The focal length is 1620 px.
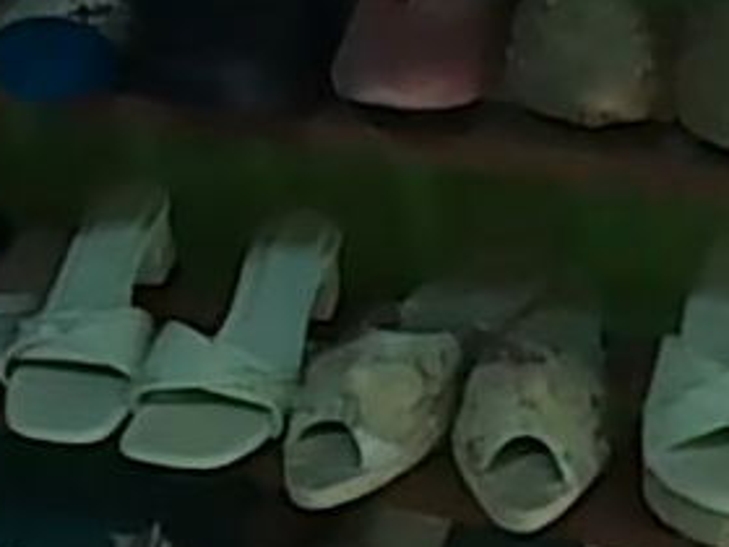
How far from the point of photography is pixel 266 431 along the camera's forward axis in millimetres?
976

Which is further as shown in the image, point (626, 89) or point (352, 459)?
point (352, 459)

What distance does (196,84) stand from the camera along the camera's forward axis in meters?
0.838

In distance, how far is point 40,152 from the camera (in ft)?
4.156

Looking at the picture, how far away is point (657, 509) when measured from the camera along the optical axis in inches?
35.55

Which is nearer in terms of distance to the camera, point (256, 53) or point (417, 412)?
point (256, 53)

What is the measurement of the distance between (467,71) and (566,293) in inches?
11.08

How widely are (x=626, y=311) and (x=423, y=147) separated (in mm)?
291

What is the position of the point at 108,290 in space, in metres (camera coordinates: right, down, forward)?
(-0.171, 0.011, 1.071)

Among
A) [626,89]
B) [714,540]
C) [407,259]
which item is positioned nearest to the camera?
[626,89]

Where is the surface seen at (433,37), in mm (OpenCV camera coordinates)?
(36, -123, 863)

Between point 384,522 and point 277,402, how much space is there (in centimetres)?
21.6

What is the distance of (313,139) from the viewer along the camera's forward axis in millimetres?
825

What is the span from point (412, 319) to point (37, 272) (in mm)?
280

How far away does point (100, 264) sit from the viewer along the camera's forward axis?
107.7 cm

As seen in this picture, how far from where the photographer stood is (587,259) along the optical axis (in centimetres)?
108.9

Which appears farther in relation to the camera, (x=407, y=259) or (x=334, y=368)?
(x=407, y=259)

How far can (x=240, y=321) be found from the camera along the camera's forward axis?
3.323 feet

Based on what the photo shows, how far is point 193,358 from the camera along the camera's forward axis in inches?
39.16

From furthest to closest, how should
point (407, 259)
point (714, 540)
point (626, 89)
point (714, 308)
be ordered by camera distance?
point (407, 259), point (714, 308), point (714, 540), point (626, 89)

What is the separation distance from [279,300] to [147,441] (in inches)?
5.02

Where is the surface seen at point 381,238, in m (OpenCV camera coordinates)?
(0.013, -0.027, 1.257)

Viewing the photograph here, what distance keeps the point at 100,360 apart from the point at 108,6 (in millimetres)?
236
